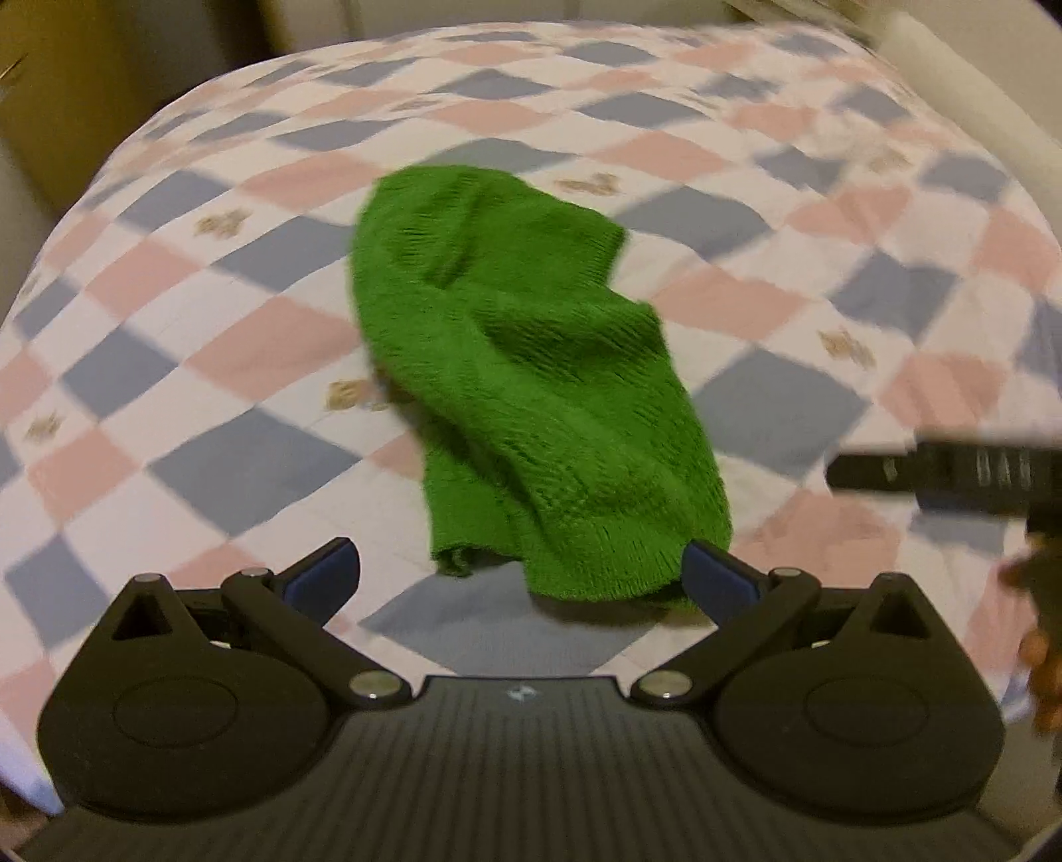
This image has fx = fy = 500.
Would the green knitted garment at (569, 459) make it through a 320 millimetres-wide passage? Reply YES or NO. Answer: YES
